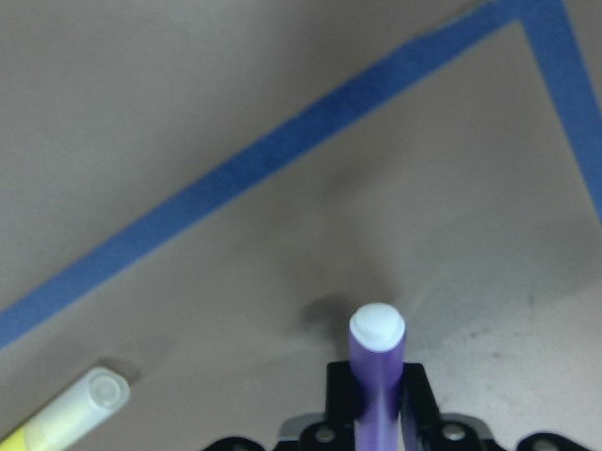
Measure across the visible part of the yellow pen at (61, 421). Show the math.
Physical size ≈ 1.5 cm
Edges: (47, 404), (76, 440)
Size in pixels = √((76 - 47)² + (440 - 404)²) = 46 px
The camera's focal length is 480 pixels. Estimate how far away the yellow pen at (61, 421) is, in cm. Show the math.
Depth = focal length · physical size / size in pixels = 480 · 1.5 / 46 = 15.7 cm
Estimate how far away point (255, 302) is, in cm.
14.9
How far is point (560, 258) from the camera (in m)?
0.15
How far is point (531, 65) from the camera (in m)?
0.12
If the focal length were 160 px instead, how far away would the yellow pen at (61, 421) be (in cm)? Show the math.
Depth = focal length · physical size / size in pixels = 160 · 1.5 / 46 = 5.2 cm
